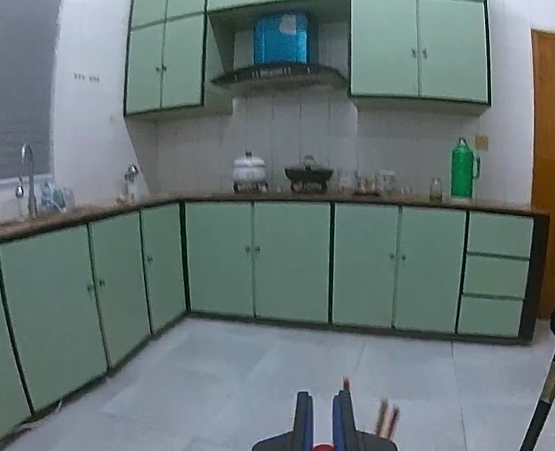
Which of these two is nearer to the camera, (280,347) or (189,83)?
(280,347)

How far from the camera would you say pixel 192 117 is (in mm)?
3027

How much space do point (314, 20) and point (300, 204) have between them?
1312mm

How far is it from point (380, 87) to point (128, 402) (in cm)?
203.1

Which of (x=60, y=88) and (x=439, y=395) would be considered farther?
(x=60, y=88)

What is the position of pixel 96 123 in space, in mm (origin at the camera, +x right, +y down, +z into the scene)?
(-1175, -697, 2487)

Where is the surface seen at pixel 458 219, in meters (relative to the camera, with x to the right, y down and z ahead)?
(0.945, -0.056, 2.047)

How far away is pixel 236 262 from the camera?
98.28 inches

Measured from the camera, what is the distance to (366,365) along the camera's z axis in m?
1.92

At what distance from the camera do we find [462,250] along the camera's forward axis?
6.766ft

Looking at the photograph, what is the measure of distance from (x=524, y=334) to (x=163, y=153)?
280.6 cm

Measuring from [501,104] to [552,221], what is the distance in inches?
33.35

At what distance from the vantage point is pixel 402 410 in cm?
149.7

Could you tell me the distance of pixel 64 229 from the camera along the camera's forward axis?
160.2cm

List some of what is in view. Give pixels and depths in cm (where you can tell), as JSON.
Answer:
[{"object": "dark chopstick", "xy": [532, 431]}, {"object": "grey tiled floor", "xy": [389, 377], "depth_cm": 179.3}]

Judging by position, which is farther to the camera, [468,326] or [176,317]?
[176,317]

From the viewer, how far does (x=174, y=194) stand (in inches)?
111.75

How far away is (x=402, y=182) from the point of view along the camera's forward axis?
2.63 metres
